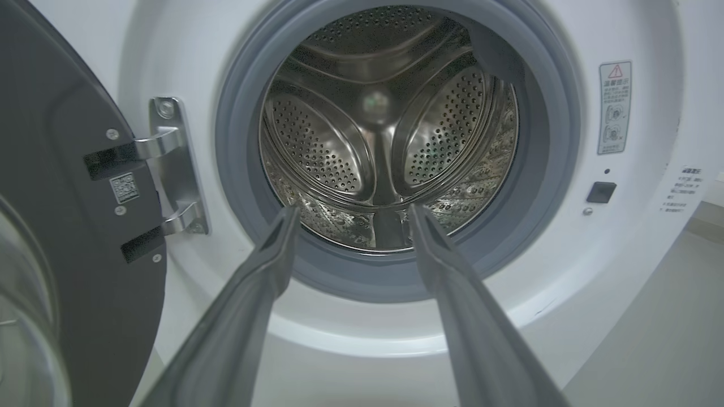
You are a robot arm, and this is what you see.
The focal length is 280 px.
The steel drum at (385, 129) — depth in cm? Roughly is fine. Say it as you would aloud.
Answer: sixty-four centimetres
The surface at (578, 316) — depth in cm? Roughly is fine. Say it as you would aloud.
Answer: thirty-three centimetres
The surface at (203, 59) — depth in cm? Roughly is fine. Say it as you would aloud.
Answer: twenty-three centimetres
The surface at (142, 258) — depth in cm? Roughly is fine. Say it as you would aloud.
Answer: twenty-three centimetres
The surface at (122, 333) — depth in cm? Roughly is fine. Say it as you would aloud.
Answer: twenty-three centimetres
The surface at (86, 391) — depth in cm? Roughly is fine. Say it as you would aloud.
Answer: twenty-one centimetres
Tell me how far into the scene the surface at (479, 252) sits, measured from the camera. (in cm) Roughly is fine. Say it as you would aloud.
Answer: thirty-three centimetres
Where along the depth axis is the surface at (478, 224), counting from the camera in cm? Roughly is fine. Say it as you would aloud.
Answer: thirty-six centimetres
